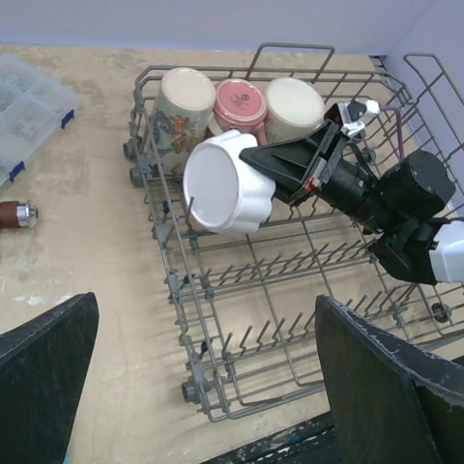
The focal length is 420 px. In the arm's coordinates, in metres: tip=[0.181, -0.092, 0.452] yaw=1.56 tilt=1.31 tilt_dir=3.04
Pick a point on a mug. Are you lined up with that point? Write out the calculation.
Mug: at (185, 101)
Where the gripper would land if it went straight down: (108, 401)
Offset right in the image ≈ 0.039 m
Offset up in the image ≈ 0.348 m
Image right, in the arm's axes = (cos(yaw), sin(yaw)) = (cos(1.56), sin(1.56)) = (0.011, 1.000)
Image up, in the arm's axes = (-sin(yaw), cos(yaw)) = (-1.000, 0.011)
Move = offset right * image right + offset up * image up = 0.039 * (0.011, 1.000) + 0.348 * (-1.000, 0.011) = (-0.348, 0.043) m
Target = tip + move = (0.181, -0.092) + (-0.348, 0.043) = (-0.167, -0.049) m
Distance to move = sqrt((-0.348)^2 + 0.043^2) = 0.351 m
Lined up (within 0.02 m)? 0.351 >= 0.02, so no
